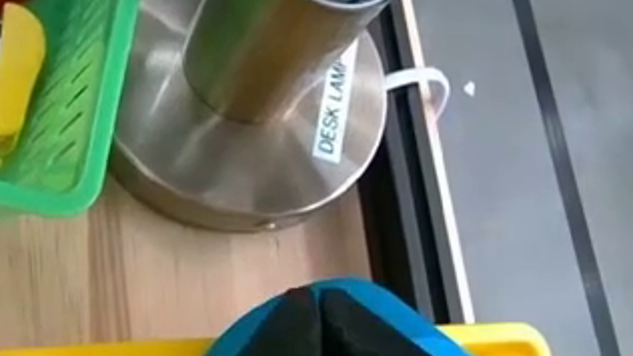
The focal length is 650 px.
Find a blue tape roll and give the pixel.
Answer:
(417,339)

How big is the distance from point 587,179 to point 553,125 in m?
0.173

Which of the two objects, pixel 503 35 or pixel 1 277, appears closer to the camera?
pixel 1 277

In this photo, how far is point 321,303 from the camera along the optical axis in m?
0.099

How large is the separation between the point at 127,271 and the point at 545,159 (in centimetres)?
172.2

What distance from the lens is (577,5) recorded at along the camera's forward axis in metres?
2.152

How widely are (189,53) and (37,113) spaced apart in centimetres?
4.5

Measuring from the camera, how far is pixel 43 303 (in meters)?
0.164

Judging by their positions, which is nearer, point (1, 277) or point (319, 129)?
point (1, 277)

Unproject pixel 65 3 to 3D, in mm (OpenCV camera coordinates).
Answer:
(-75, -52, 189)

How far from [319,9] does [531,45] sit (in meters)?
1.932

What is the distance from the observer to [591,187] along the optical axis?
1.828 metres

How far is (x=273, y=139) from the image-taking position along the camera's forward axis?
195 mm

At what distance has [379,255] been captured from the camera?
0.723ft

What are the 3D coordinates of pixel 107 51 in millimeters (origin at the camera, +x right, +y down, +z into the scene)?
(-46, -28, 139)

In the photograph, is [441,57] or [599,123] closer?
[441,57]

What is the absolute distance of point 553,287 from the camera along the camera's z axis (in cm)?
159.9

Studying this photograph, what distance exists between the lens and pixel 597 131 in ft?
6.384
